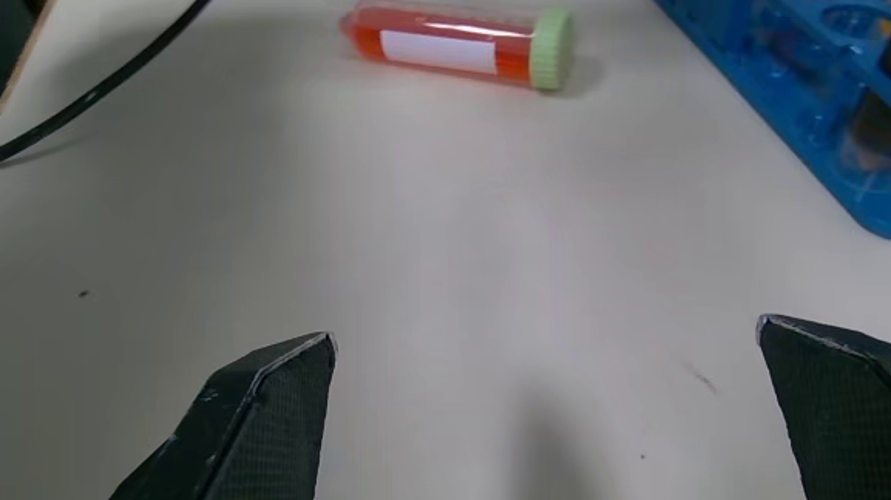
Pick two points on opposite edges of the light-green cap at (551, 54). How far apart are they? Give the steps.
Actual span ~ 3.4 cm
Opposite edges: (546, 90), (558, 7)
Span in the image = sqrt((558 - 546)**2 + (90 - 7)**2) = 84 px
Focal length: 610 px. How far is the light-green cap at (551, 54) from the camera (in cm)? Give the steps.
Distance from the camera = focal length * actual span / span in the image = 610 * 3.4 / 84 = 24.7 cm
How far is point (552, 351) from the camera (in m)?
0.176
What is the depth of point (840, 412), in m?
0.078
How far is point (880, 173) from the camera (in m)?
0.212
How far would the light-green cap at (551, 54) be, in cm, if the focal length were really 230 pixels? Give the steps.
Distance from the camera = focal length * actual span / span in the image = 230 * 3.4 / 84 = 9.3 cm
